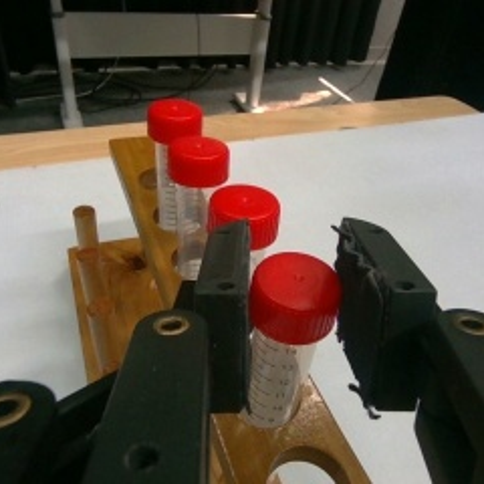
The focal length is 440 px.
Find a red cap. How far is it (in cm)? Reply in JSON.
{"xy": [293, 297], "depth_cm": 8.8}
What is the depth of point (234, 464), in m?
0.116
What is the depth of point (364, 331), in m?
0.082
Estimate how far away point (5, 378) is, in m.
0.214
